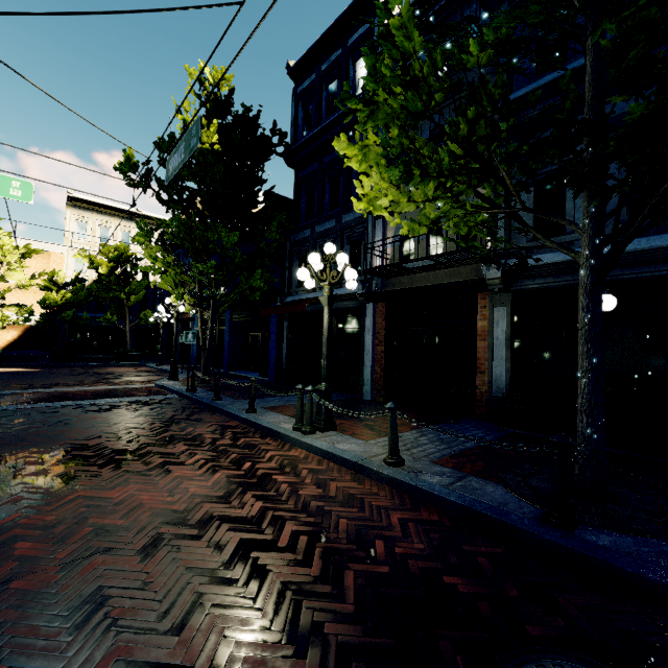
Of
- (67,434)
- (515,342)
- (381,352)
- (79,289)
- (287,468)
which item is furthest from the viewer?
(79,289)

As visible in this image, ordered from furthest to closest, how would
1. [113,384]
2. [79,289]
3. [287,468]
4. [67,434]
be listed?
[79,289] > [113,384] > [67,434] > [287,468]

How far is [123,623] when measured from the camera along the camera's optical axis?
2.09m

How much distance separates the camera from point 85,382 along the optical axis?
13.4 metres

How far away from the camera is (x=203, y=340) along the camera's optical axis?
1321cm

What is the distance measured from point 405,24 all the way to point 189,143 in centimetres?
340

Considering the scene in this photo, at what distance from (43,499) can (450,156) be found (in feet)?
19.4

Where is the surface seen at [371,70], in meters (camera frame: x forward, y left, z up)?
(3.53, -0.39, 2.79)

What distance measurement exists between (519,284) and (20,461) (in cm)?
944

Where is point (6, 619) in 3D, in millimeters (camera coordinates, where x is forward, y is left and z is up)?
(2090, 2047, -1786)

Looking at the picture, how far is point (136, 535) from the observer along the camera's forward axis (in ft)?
9.94

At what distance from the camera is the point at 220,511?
3.51 m

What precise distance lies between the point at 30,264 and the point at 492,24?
1282 inches

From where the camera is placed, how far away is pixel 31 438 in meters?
5.79

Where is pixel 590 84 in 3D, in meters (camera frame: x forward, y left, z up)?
(3.89, -2.98, 2.91)

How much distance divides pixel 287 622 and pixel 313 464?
112 inches

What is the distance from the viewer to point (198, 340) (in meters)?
22.4

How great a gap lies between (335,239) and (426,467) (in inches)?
381

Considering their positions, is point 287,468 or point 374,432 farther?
point 374,432

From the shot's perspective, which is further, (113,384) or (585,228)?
(113,384)

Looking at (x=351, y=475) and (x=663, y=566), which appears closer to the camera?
(x=663, y=566)

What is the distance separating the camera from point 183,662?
185cm

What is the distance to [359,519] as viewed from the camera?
346cm
